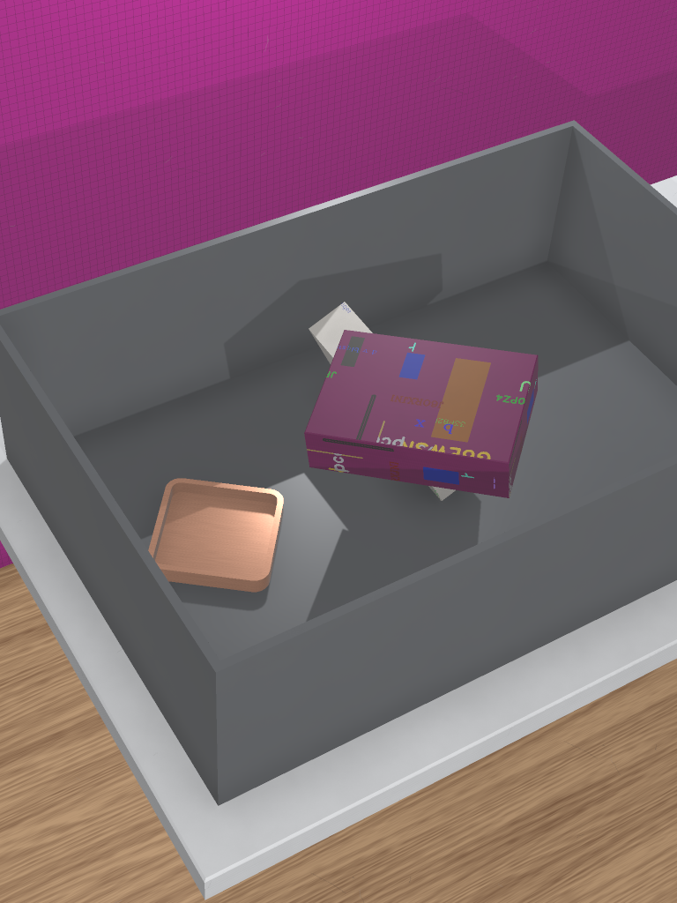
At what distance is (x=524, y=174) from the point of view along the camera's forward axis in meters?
1.460

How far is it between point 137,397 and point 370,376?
249 millimetres

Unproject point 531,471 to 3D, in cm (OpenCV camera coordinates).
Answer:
(17.4, 1.8, 136.6)

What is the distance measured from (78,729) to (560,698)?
843 mm

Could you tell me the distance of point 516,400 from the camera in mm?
1209

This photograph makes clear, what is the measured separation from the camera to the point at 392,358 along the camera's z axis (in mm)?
1253

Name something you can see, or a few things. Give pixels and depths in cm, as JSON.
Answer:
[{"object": "tray", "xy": [217, 534], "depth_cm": 129.3}]

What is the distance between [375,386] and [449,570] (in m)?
0.216

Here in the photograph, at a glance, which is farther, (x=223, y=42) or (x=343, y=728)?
(x=223, y=42)

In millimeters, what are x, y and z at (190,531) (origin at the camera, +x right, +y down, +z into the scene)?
(-126, 68, 1294)

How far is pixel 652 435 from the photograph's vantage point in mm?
1405

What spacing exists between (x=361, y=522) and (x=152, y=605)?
282mm

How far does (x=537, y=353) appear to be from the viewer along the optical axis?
4.837 feet

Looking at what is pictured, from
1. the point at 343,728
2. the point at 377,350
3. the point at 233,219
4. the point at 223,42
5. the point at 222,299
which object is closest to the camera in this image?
the point at 343,728

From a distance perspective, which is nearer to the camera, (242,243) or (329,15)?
(242,243)

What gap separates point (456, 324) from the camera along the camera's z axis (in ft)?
4.914

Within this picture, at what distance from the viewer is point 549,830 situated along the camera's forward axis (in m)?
1.804

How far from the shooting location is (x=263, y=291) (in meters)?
1.373
